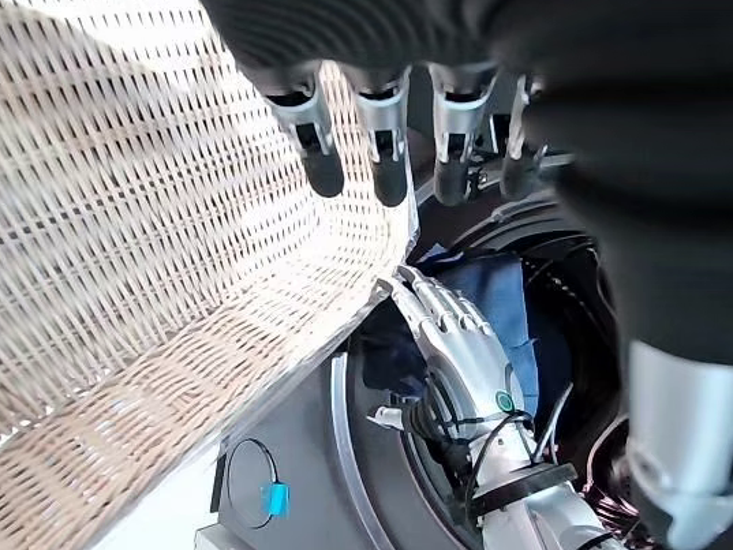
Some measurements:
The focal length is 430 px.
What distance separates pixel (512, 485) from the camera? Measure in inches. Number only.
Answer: 9.7
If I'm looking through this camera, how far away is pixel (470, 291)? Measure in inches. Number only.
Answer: 16.0
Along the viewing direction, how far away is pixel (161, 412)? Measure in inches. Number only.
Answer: 9.7
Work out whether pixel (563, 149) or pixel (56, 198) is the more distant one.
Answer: pixel (56, 198)
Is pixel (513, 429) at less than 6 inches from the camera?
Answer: No.
